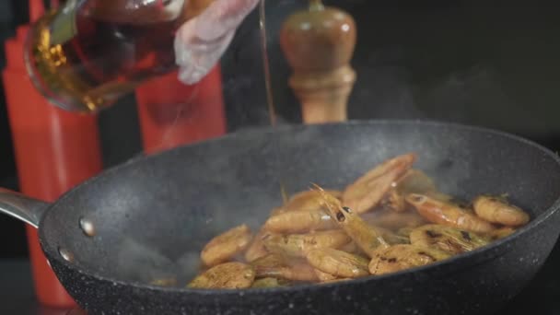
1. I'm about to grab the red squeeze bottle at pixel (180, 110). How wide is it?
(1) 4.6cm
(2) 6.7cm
2
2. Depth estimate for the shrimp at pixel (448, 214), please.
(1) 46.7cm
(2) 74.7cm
2
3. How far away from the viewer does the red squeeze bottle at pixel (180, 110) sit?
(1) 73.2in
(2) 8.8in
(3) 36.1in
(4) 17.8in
3
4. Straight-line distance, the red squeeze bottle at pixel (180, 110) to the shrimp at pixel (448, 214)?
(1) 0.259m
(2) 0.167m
1
